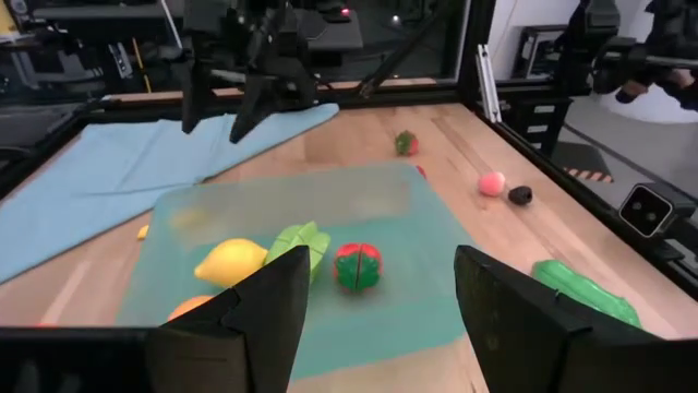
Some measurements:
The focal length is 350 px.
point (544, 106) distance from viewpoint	745mm
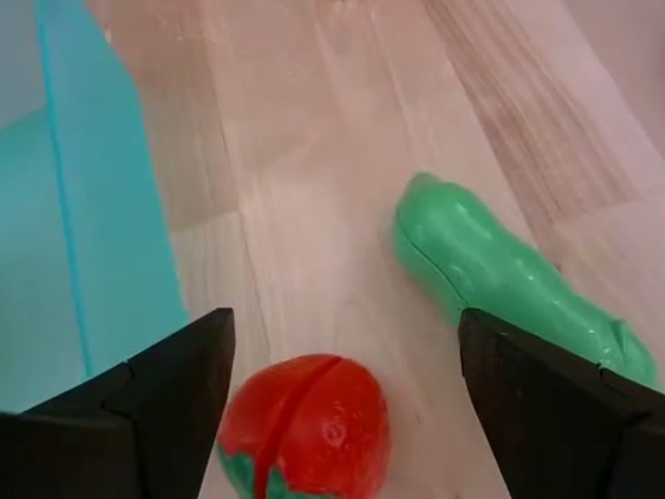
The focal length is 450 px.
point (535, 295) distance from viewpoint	109mm
